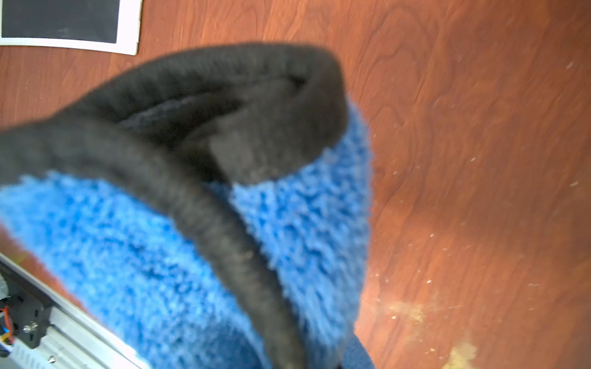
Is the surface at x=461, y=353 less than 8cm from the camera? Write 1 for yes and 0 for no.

0

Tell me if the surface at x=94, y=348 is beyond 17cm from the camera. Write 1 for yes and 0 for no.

1

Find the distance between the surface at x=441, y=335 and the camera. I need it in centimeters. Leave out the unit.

16.9

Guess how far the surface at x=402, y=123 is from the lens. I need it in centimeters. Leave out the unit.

17.0

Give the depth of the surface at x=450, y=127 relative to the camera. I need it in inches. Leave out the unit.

6.4

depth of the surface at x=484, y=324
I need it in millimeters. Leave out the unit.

162

